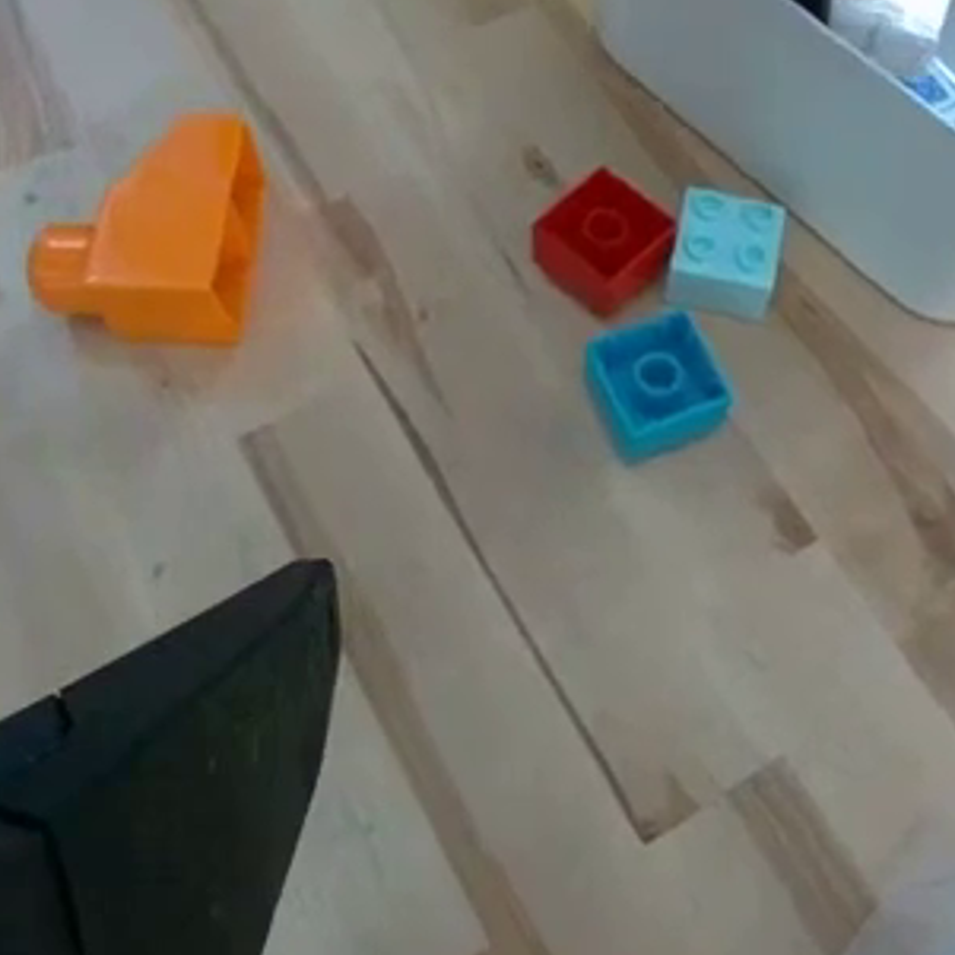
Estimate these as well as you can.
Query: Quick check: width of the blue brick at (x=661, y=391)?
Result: 3.6 cm
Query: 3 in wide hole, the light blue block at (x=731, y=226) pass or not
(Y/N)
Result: Y
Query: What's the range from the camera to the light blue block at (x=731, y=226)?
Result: 31.6 cm
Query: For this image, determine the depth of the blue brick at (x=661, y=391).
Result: 28.9 cm
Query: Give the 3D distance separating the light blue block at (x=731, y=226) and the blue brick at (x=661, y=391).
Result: 6.3 cm
